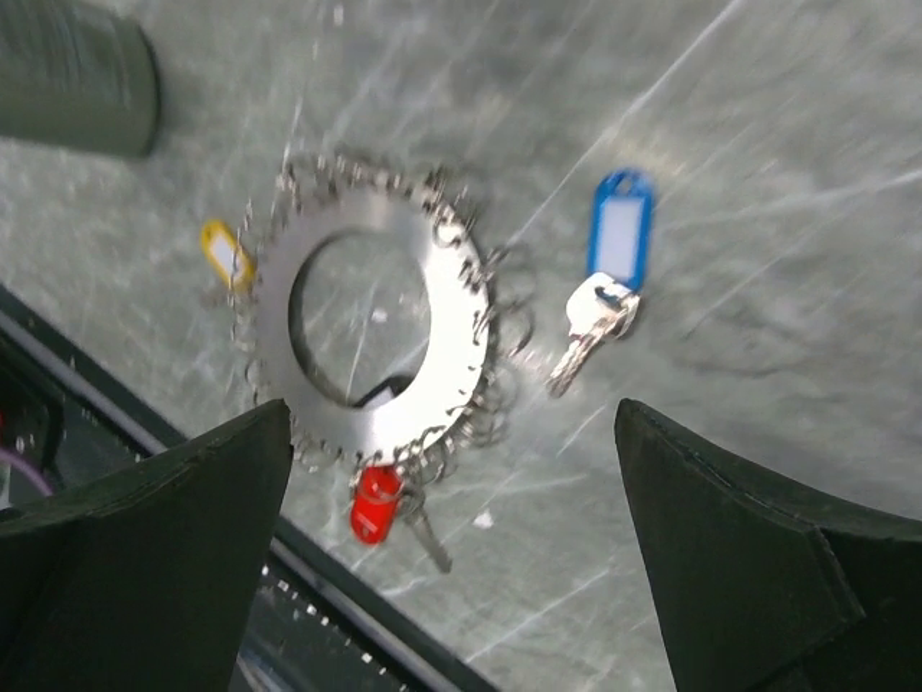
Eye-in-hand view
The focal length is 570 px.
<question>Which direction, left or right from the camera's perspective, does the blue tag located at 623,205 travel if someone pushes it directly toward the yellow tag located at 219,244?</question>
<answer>left</answer>
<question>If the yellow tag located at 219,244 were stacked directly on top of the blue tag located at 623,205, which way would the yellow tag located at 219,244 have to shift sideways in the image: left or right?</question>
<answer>right</answer>
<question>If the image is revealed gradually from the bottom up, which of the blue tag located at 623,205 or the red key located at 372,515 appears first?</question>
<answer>the red key</answer>
